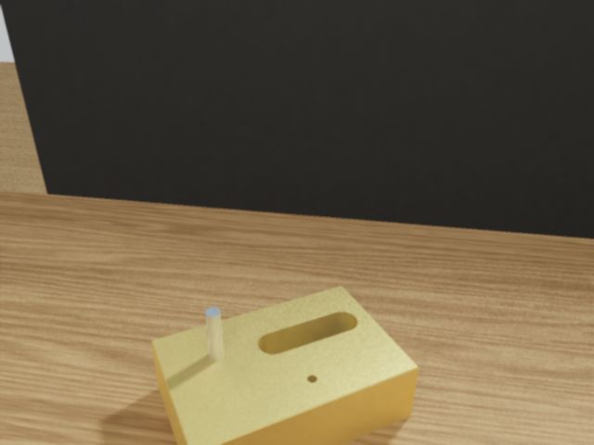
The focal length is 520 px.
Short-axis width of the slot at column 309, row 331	1.6 centimeters
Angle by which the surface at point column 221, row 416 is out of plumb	90°
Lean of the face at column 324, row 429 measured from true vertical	0°
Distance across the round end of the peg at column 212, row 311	0.7 centimeters
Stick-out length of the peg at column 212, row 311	2.6 centimeters
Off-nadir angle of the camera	61°
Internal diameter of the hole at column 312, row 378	0.5 centimeters
